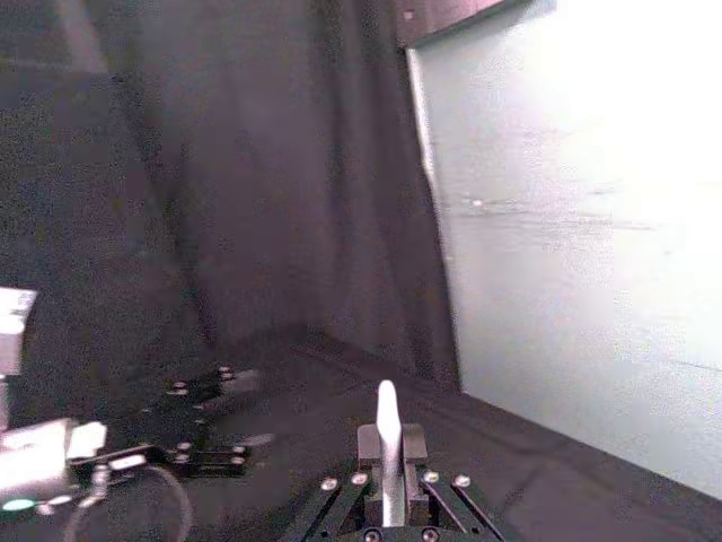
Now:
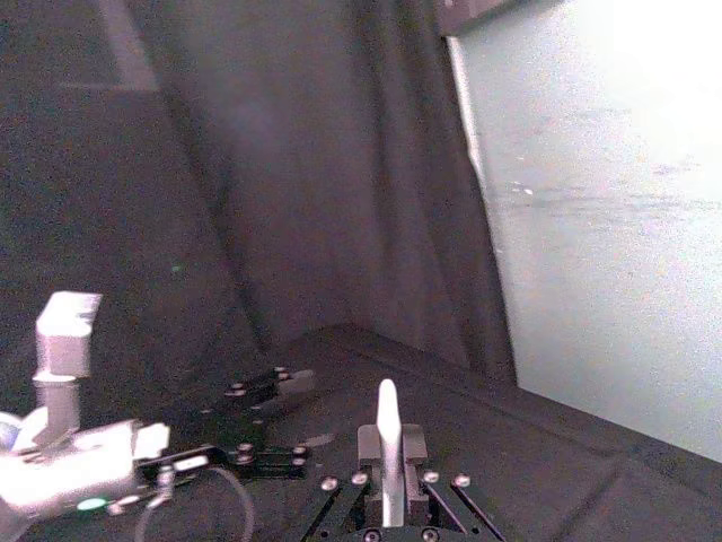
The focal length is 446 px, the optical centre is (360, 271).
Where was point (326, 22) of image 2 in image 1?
[289, 22]
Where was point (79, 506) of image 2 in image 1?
[6, 506]
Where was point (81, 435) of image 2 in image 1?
[10, 434]
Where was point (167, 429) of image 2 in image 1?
[104, 428]
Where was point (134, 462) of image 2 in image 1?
[68, 461]
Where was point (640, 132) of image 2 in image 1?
[580, 154]
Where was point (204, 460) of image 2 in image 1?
[142, 459]
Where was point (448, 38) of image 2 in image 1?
[406, 50]
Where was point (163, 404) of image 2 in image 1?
[100, 402]
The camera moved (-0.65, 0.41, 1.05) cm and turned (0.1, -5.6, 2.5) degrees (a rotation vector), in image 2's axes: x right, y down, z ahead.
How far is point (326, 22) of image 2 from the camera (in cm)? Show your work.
Same point in image 1: (289, 22)
Lens distortion: small
Without the rotation = (289, 22) rotated by (-0.1, 5.6, -2.5) degrees = (323, 28)
Parallax in y = 28 - 22 = 6 px, too small to triangulate
Depth ≈ 75.0 cm
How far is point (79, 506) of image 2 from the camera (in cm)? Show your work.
Same point in image 1: (6, 506)
Lens distortion: small
Without the rotation = (6, 506) rotated by (-0.1, 5.6, -2.5) degrees = (81, 505)
Parallax in x = 81 - 79 = 2 px, too small to triangulate
Depth ≈ 32.5 cm
